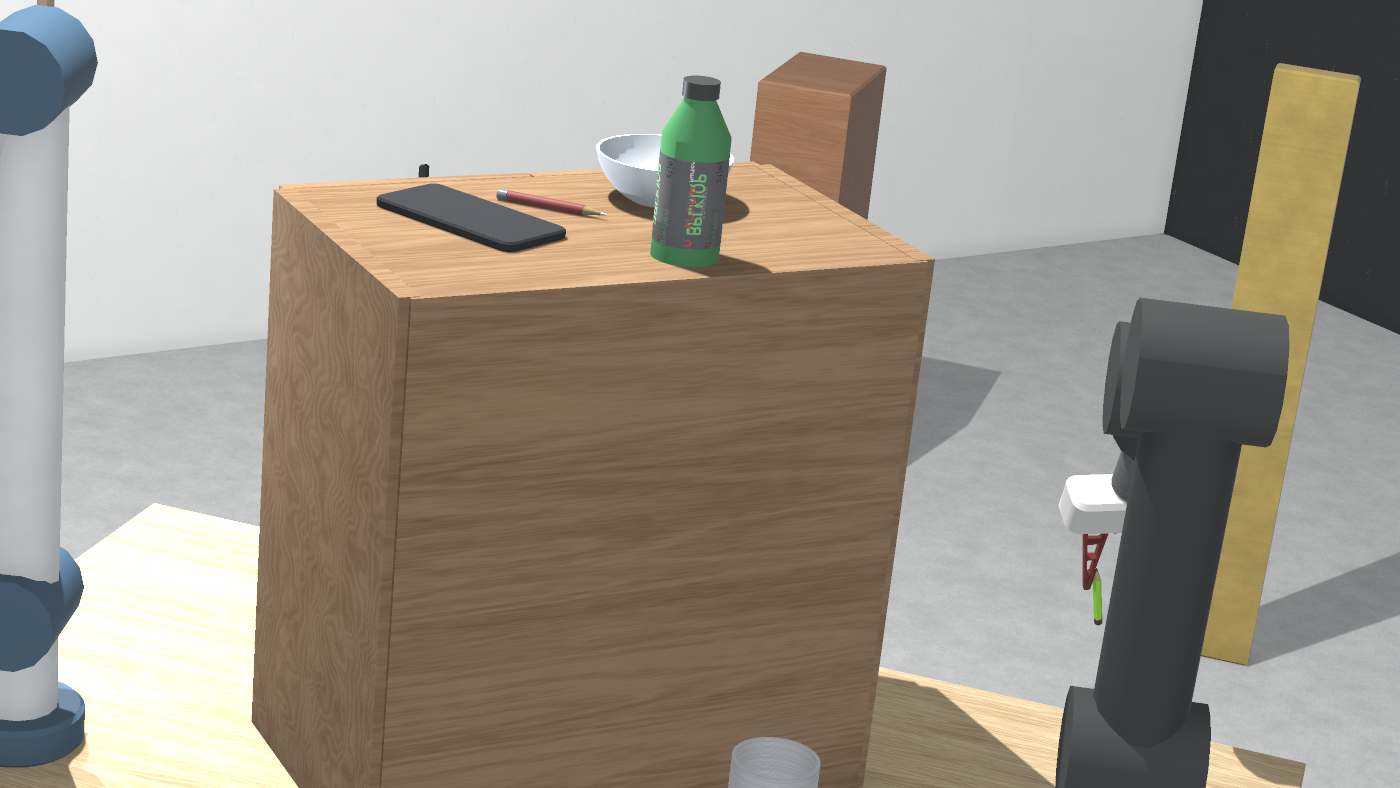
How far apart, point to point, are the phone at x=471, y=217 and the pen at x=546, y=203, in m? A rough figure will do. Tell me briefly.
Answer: Just about 0.1 meters.
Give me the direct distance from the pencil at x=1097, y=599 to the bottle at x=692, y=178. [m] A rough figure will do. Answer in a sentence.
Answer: I'd say 0.8 meters.
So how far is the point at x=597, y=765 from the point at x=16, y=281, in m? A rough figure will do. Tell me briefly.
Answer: Approximately 0.6 meters.
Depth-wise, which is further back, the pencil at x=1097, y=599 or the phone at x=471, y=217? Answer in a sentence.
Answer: The pencil is further away.
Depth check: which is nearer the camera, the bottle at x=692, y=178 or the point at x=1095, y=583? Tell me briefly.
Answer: The bottle at x=692, y=178, it seems.
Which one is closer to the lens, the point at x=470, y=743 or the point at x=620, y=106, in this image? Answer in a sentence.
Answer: The point at x=470, y=743 sits closer.
